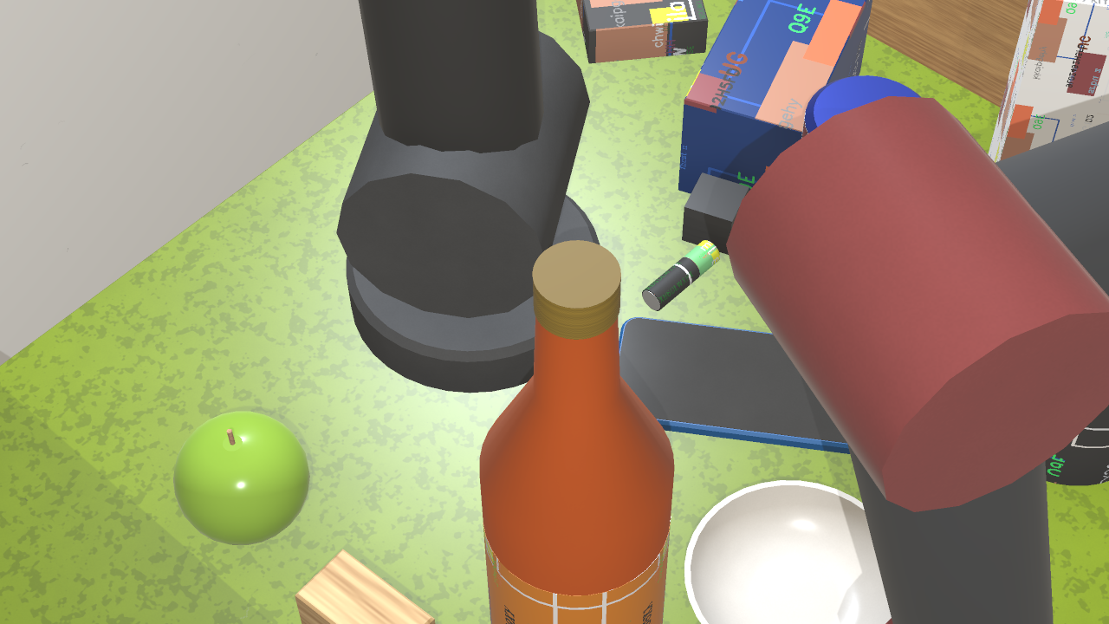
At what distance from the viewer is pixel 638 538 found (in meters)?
0.671

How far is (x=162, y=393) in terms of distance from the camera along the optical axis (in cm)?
93.8

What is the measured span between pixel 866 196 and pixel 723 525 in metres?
0.508

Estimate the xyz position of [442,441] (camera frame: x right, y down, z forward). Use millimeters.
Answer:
(-58, 67, 917)

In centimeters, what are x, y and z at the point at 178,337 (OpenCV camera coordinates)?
(-20.5, 1.4, 96.2)

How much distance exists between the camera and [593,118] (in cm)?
106.3

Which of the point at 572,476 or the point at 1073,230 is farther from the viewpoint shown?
the point at 572,476

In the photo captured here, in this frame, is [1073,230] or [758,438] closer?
[1073,230]

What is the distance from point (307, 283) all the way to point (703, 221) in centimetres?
22.4

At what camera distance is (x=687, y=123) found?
3.217 feet

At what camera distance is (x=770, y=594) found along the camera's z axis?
0.855 metres

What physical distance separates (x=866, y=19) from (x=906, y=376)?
719 millimetres

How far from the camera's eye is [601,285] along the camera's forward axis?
592mm

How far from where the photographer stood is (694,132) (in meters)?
0.984

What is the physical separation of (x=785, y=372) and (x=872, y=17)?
1280mm

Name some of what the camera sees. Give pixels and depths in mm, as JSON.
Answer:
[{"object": "phone", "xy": [723, 385], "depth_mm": 928}, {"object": "bottle", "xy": [576, 465], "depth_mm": 644}]

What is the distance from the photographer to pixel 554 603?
69.6 centimetres

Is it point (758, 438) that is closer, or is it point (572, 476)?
point (572, 476)
